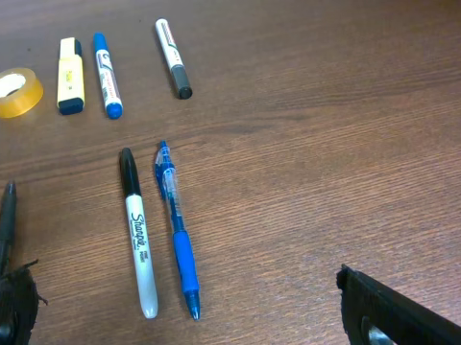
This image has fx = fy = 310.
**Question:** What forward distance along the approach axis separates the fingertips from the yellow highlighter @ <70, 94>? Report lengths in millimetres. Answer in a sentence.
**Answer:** Projected onto the approach axis, the distance from the fingertips to the yellow highlighter @ <70, 94> comes to 234 millimetres.

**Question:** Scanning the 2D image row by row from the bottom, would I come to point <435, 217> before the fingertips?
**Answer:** No.

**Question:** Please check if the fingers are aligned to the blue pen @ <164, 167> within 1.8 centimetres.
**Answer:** No

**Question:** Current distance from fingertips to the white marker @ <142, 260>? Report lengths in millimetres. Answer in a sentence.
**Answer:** The straight-line distance between the gripper tips and the white marker @ <142, 260> is 117 millimetres.

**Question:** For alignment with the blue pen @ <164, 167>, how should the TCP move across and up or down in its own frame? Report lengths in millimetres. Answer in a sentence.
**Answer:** The sideways and vertical offset from the gripper's axis to the blue pen @ <164, 167> is 21 millimetres left and 30 millimetres down.

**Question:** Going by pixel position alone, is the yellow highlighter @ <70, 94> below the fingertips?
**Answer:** No.

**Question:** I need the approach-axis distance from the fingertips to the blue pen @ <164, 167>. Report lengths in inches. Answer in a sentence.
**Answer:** In the gripper's forward direction, the gap from the tips to the blue pen @ <164, 167> measures 6.2 inches.

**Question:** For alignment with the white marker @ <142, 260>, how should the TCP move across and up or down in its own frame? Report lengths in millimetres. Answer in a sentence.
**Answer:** In the gripper's frame, pointing the fingers straight at the white marker @ <142, 260> calls for a shift of 32 millimetres left and 67 millimetres down.

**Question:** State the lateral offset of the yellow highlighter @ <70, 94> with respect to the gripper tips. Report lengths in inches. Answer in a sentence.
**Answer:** Relative to the jaws, the side-to-side position of the yellow highlighter @ <70, 94> is 4.7 inches left.

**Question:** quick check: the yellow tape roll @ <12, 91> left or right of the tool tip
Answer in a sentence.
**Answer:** The yellow tape roll @ <12, 91> lies to the gripper's left.

